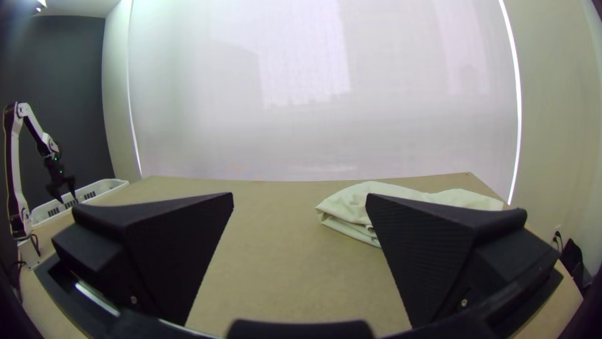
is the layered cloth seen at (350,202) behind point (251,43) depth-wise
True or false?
False.
